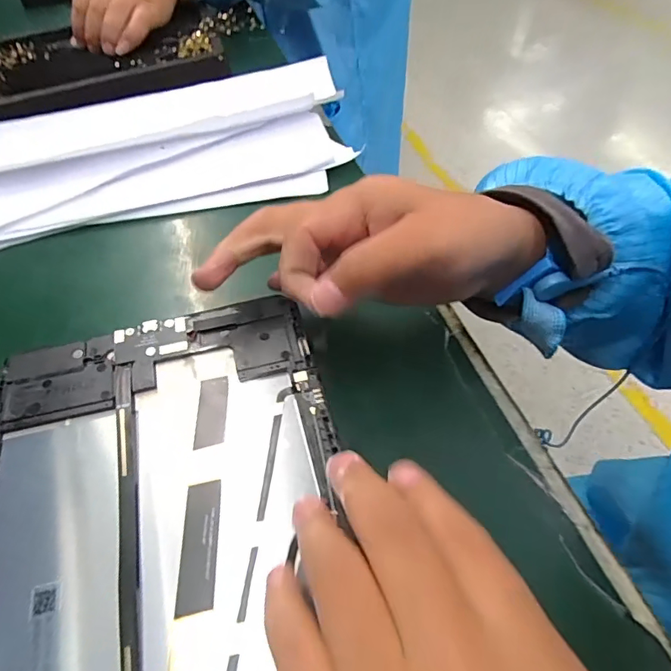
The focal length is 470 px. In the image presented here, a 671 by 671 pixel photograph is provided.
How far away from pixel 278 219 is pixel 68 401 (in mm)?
128

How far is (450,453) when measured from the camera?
22.7 cm

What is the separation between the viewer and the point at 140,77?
39.9 cm

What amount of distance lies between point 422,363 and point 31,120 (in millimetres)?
369

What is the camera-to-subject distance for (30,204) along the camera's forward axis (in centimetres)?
31.0

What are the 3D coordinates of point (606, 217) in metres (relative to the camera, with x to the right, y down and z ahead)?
(0.121, -0.053, 0.230)

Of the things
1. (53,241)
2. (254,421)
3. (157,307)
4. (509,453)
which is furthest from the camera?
(53,241)

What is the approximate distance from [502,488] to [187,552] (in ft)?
0.453

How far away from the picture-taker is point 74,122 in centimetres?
36.7

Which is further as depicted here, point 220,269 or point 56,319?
point 56,319

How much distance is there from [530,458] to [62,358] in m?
0.226

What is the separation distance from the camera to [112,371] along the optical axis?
213 millimetres

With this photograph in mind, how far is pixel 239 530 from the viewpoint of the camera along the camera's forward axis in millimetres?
176

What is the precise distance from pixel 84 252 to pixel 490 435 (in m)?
0.273

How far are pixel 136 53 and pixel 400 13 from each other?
43.1 cm

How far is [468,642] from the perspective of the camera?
4.02 inches

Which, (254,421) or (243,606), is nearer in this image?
(243,606)

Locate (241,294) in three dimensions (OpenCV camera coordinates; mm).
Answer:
(-54, -22, 259)

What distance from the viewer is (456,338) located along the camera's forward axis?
261 millimetres

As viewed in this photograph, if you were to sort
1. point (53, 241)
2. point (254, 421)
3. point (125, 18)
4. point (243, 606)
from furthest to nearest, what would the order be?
point (125, 18) > point (53, 241) > point (254, 421) > point (243, 606)

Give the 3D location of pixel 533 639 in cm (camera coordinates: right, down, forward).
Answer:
(4.3, 6.7, 10.7)

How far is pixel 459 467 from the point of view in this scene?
224 mm

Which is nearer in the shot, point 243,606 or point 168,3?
point 243,606
